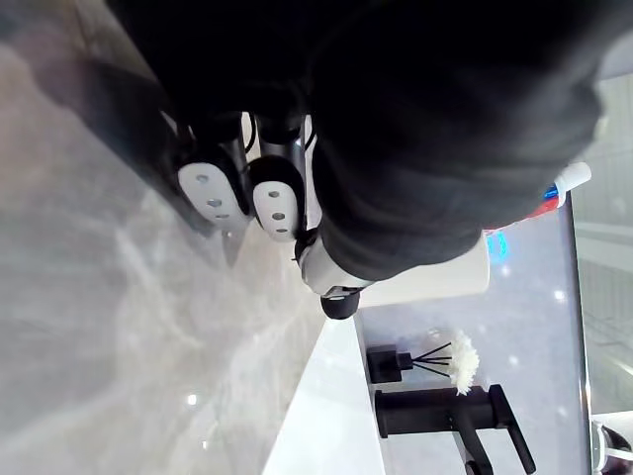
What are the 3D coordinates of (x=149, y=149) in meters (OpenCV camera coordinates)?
(-0.055, -0.031, 0.094)

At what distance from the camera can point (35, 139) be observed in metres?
0.074

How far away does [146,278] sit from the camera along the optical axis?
9.8 centimetres

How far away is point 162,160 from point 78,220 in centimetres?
2.9

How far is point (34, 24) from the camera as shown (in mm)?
70

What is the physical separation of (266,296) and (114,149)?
0.345ft

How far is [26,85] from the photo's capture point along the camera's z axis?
2.97 inches

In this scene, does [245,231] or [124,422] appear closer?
[124,422]

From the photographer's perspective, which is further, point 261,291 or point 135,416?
point 261,291

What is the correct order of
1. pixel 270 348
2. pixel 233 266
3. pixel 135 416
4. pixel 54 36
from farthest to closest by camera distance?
pixel 270 348
pixel 233 266
pixel 135 416
pixel 54 36

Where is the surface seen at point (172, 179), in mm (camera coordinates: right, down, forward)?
(-50, -23, 98)

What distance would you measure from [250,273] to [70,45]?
0.343 feet

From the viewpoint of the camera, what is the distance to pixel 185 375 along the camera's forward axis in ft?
0.380

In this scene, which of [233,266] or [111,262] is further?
[233,266]

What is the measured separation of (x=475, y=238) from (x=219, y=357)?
0.383 feet

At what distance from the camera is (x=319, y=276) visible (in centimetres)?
9.8

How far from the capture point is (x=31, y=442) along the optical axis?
75mm

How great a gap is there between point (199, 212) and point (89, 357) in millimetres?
54

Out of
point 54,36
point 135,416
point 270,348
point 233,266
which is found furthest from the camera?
point 270,348

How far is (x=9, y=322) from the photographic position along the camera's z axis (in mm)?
75

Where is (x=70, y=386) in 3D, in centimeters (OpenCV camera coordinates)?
(-6.9, 3.7, 8.1)

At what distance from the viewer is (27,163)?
0.242 ft

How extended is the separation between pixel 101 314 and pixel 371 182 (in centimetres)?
8.6
